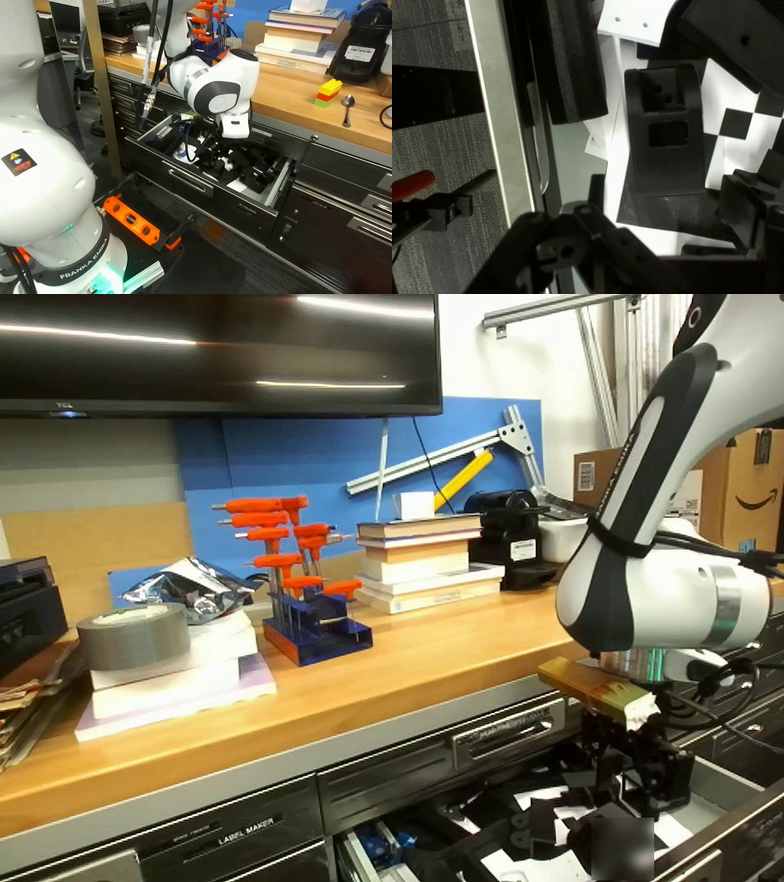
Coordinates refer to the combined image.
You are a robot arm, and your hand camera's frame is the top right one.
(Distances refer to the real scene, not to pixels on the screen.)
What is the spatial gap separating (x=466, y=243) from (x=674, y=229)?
1051 mm

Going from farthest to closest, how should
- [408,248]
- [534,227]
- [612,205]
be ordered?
[408,248] → [612,205] → [534,227]

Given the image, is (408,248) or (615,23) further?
(408,248)

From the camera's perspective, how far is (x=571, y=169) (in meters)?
0.24

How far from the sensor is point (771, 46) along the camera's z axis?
176 mm

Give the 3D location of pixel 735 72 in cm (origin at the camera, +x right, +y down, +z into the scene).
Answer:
(10.2, -5.2, 20.2)

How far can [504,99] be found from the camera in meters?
0.16

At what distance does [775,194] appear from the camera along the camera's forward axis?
19.0 centimetres

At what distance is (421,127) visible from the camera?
1.03 metres

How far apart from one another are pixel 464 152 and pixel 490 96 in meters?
0.94

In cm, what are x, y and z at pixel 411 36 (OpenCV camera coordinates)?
(-54.1, -34.0, 96.5)

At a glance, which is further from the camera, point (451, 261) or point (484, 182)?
point (451, 261)

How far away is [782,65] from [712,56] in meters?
0.04

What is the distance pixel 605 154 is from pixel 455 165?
0.94 meters

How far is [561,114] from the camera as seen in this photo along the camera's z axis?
19.5cm

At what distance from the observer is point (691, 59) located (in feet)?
0.69

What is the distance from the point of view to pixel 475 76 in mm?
588

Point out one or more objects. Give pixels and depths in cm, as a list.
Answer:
- long black block (576, 61): 18.7 cm
- checkered sheet (758, 135): 21.6 cm
